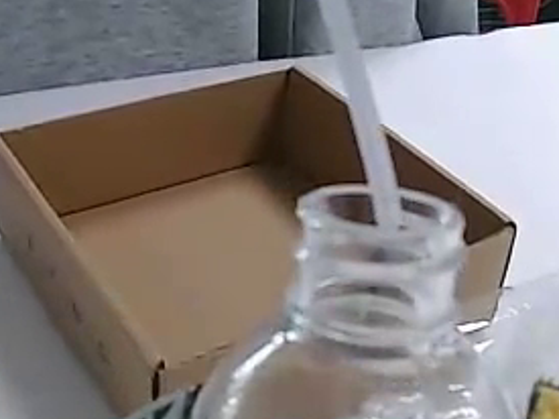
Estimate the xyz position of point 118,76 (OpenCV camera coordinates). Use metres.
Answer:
(-0.092, -0.076, 0.529)

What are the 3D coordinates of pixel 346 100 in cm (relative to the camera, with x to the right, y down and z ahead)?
(3.3, -5.3, 44.7)

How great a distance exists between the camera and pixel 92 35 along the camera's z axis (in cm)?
50.5

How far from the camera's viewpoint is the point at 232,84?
43.6 cm

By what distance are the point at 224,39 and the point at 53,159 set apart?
0.175 m

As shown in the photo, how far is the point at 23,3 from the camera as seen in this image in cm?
47.8

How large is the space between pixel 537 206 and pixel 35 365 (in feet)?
0.819

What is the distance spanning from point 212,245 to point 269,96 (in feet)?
0.284

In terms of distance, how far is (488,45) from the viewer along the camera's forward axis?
60.7cm

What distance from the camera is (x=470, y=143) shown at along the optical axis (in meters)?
0.498

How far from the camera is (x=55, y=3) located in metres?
0.484

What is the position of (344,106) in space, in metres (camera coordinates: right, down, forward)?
(0.030, -0.048, 0.429)

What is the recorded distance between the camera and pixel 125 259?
1.312 ft

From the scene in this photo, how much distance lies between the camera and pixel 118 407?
0.318 metres

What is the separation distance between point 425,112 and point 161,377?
0.981 feet

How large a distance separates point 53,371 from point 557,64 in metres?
0.391

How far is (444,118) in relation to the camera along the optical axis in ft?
1.710

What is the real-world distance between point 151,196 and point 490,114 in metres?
0.208
